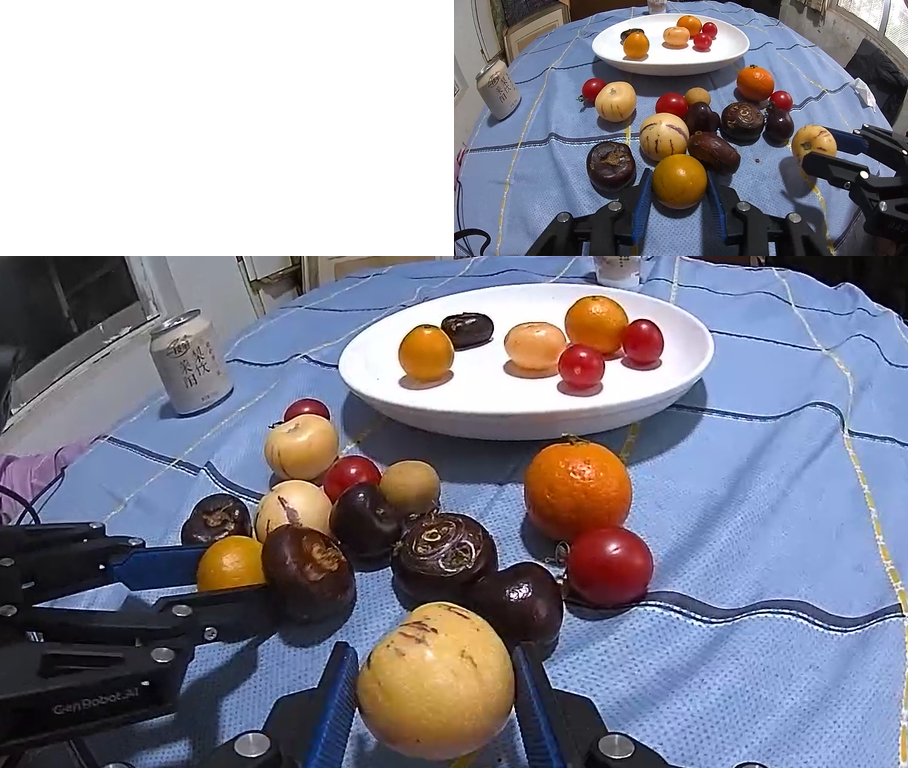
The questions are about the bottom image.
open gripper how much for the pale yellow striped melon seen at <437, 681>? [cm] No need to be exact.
4 centimetres wide.
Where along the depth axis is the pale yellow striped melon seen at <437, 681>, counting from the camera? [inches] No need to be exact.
4 inches from the camera.
